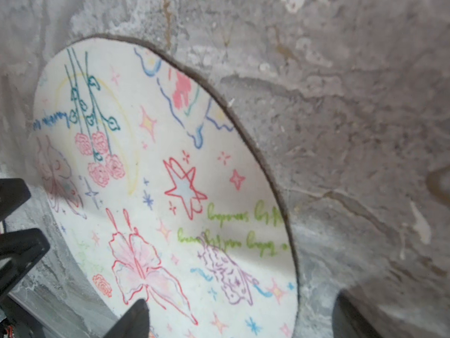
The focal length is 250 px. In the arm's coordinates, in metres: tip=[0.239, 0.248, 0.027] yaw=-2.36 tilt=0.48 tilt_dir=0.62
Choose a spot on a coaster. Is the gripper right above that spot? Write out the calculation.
Coaster: pixel (165, 208)
Going straight down, the gripper lands at: (264, 282)
Error right in the picture ≈ -0.052 m
Error up in the picture ≈ 0.020 m
Picture right, in the arm's axes = (cos(yaw), sin(yaw)) = (cos(-2.36), sin(-2.36)) = (-0.710, -0.704)
Picture up, in the arm's axes = (-sin(yaw), cos(yaw)) = (0.704, -0.710)
Move = error right * picture right + error up * picture up = -0.052 * (-0.710, -0.704) + 0.020 * (0.704, -0.710) = (0.051, 0.022) m
New position = tip + move = (0.239, 0.248) + (0.051, 0.022) = (0.290, 0.270) m
Distance to move = sqrt(0.051^2 + 0.022^2) = 0.056 m
Lined up (within 0.02 m)? 0.056 >= 0.02, so no
